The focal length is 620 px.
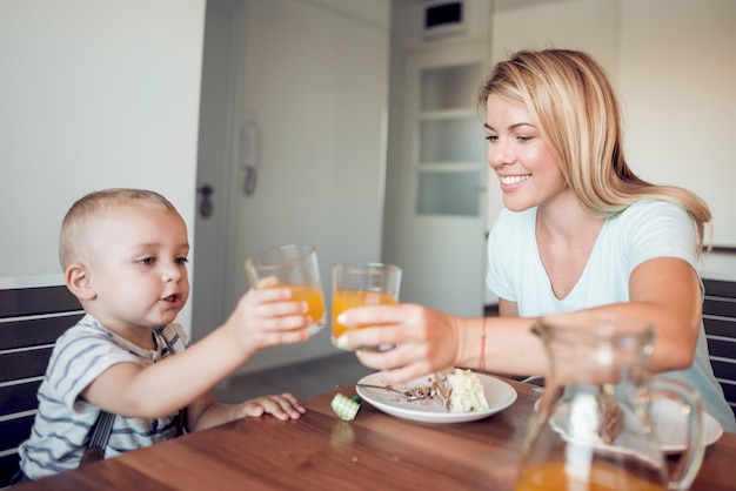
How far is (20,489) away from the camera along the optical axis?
2.46 feet

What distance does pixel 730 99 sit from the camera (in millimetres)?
3242

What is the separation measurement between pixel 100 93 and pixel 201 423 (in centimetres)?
152

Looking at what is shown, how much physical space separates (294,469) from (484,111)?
118 cm

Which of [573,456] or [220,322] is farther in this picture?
[220,322]

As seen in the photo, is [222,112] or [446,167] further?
[446,167]

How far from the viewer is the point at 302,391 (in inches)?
148

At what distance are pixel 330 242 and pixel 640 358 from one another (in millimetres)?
4164

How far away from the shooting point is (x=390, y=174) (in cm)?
559

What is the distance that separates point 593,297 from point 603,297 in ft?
0.08

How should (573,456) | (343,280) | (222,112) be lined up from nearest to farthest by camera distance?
(573,456)
(343,280)
(222,112)

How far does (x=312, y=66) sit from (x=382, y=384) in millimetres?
3628

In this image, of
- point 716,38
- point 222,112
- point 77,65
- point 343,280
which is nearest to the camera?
point 343,280

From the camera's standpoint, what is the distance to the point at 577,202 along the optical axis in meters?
1.54

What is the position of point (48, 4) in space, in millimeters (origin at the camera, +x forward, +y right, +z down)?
(2119, -1097, -831)

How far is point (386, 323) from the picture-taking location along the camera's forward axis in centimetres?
79

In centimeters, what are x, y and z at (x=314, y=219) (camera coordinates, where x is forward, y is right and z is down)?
(459, -40, -20)

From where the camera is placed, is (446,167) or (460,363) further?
(446,167)

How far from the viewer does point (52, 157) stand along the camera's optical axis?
2.17m

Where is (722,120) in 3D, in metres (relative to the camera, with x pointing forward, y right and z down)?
(3.26, 1.88, -0.66)

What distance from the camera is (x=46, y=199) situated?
7.11 ft

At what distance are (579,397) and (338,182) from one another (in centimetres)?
419

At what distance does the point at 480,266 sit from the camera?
4.95 metres
